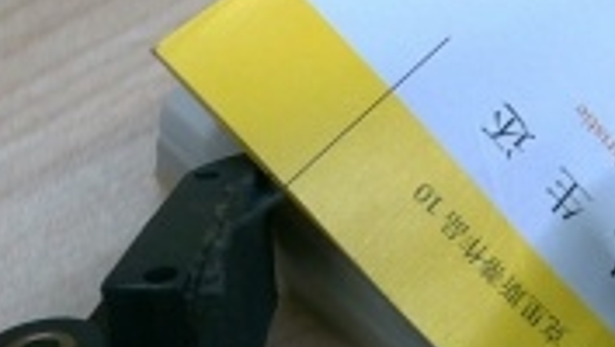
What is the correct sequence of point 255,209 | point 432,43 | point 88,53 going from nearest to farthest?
point 255,209 → point 432,43 → point 88,53

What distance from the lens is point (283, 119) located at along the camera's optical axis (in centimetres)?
8.8

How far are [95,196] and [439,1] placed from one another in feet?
0.193

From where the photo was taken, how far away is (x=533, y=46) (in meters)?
0.102

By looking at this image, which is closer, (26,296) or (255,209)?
(255,209)

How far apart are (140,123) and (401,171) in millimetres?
49

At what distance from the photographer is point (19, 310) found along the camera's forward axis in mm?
110

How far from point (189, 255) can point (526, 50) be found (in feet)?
0.185

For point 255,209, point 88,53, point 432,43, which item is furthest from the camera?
point 88,53

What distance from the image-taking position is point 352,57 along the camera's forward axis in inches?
3.68

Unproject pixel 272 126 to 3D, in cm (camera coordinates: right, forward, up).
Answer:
(-0.4, 8.7, 0.5)

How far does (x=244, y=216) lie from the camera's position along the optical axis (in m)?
0.081

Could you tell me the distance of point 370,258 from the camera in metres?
0.091

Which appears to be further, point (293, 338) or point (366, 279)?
point (293, 338)

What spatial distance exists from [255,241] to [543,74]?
46 mm

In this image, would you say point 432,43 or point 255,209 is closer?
point 255,209

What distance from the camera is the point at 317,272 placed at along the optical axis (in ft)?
0.347

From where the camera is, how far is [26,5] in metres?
0.134

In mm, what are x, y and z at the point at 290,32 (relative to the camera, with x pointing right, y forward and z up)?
(-2, 92, 17)

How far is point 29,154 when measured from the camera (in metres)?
0.121

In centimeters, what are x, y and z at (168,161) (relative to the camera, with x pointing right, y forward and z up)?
(-2.0, 11.7, 0.2)

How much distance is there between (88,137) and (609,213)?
0.261 feet

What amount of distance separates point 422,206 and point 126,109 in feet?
0.182
